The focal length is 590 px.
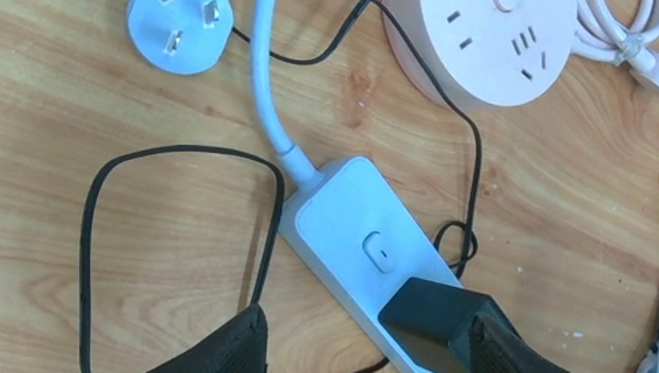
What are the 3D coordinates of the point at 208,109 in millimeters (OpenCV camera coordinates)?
(-47, -29, 239)

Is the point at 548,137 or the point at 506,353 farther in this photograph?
the point at 548,137

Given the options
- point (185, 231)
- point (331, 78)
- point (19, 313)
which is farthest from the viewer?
point (331, 78)

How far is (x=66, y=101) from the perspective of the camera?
0.215 metres

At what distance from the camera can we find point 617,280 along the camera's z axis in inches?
14.47

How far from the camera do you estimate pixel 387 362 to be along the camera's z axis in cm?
28.0

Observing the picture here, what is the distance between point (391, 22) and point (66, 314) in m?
0.180

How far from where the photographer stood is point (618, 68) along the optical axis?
360 mm

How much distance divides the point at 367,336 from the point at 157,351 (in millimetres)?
97

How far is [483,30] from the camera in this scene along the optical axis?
0.268 meters

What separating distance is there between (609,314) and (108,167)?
0.311 metres

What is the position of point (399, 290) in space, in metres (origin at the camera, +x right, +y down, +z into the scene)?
(0.030, 0.044, 0.247)

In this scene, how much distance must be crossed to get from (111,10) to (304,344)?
154 millimetres

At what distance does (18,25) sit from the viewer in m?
0.208

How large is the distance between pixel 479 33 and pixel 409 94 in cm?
4.2

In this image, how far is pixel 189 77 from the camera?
0.235 m

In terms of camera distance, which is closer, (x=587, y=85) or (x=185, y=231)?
(x=185, y=231)

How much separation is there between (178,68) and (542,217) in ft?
0.716

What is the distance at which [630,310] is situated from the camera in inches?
14.82

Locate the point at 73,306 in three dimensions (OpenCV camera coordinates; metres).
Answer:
(-0.093, 0.044, 0.216)

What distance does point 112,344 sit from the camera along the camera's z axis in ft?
0.729

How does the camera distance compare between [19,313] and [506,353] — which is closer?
[506,353]

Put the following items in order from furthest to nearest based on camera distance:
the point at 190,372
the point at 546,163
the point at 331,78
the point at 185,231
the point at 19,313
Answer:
the point at 546,163
the point at 331,78
the point at 185,231
the point at 19,313
the point at 190,372
